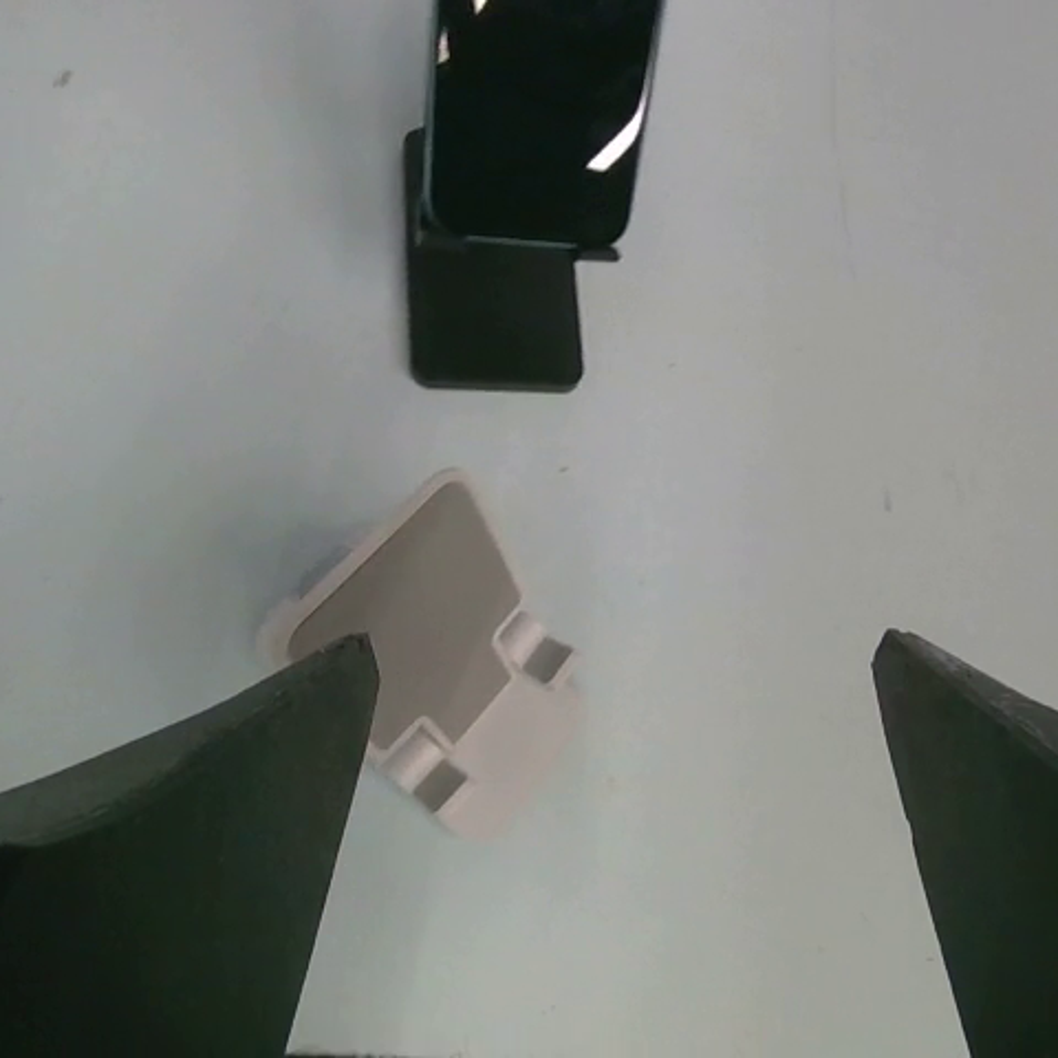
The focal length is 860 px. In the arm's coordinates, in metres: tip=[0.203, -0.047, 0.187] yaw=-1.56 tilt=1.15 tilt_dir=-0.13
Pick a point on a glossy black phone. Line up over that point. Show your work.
Glossy black phone: at (541, 82)
Going straight down, the gripper lands at: (503, 692)
Error right in the image ≈ -0.002 m
Error up in the image ≈ 0.185 m
Image right, in the arm's axes = (cos(yaw), sin(yaw)) = (cos(-1.56), sin(-1.56)) = (0.011, -1.000)
Image up, in the arm's axes = (-sin(yaw), cos(yaw)) = (1.000, 0.011)
Move = error right * image right + error up * image up = -0.002 * (0.011, -1.000) + 0.185 * (1.000, 0.011) = (0.185, 0.004) m
Goal = tip + move = (0.203, -0.047) + (0.185, 0.004) = (0.388, -0.043) m
Distance to move = sqrt(0.185^2 + 0.004^2) = 0.185 m
Already lined up (within 0.02 m)? 0.185 >= 0.02, so no
